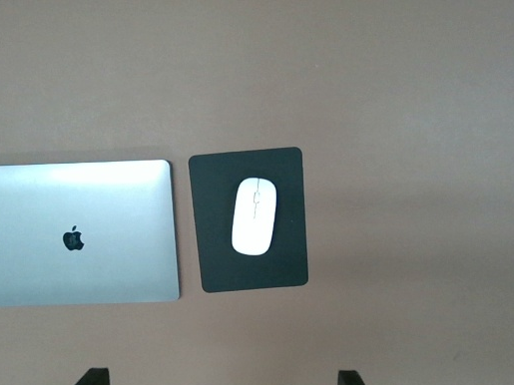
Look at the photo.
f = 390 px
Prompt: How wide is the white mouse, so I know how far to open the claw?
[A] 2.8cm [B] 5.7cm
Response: B

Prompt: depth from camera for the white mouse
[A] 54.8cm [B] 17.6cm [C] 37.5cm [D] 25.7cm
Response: A

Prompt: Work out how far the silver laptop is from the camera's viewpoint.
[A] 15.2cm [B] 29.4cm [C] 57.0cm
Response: C

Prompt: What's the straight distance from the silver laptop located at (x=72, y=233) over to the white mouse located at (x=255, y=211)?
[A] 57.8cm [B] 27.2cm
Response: B

